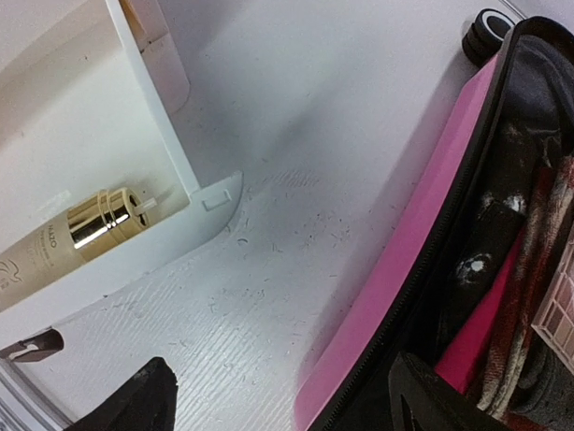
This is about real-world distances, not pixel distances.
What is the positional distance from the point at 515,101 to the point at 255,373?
1.064 ft

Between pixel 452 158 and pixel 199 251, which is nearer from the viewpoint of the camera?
pixel 452 158

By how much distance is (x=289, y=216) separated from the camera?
0.827 ft

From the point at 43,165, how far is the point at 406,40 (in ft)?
1.090

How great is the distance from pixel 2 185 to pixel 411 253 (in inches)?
10.15

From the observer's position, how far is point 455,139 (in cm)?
19.9

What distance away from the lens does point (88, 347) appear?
227 millimetres

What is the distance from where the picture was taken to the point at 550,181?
188 millimetres

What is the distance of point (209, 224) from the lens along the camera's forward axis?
106 millimetres

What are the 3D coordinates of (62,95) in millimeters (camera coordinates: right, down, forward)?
(-144, -77, 161)

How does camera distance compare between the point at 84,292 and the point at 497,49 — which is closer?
the point at 84,292

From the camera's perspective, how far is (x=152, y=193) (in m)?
0.158

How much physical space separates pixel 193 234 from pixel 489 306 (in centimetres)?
19.4

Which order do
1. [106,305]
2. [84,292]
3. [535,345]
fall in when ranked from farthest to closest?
[106,305]
[535,345]
[84,292]

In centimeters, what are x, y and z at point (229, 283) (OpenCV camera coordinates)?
(-4.4, 5.3, 24.3)

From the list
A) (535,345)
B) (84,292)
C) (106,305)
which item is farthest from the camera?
(106,305)

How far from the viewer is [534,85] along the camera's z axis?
0.692 ft

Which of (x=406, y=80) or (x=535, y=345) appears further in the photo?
(x=406, y=80)

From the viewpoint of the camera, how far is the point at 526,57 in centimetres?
19.4

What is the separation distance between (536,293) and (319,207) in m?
0.175

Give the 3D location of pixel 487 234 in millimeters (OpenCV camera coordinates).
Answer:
(145, 14, 202)

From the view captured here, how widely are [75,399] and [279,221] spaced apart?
0.256m

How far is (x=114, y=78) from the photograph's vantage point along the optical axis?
0.164 m
